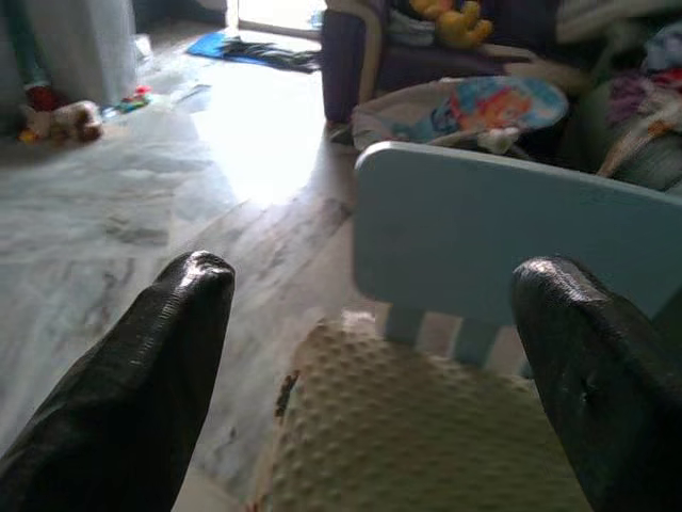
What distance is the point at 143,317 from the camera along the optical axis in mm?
71

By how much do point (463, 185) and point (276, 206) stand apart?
1.028m

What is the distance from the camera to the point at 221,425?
882 millimetres

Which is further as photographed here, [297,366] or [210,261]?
[297,366]

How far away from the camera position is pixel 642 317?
0.236 feet

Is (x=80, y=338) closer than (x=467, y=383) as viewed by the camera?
No

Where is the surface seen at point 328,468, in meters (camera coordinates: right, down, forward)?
(-0.018, 0.211, 0.434)

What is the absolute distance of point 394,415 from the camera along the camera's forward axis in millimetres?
476

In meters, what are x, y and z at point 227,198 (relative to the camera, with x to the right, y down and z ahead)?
(-0.386, -0.191, 1.412)

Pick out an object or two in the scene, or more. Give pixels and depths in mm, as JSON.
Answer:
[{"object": "pillow", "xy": [426, 428], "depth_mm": 472}]

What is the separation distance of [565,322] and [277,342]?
99.7 cm

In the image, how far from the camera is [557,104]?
4.581 ft

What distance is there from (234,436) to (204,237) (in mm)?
611

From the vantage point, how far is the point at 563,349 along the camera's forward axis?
0.263 ft

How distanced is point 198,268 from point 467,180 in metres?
0.400

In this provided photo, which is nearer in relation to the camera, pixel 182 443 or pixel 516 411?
pixel 182 443

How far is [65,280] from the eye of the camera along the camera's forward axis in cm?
109.4

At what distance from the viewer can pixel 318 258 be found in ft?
4.143
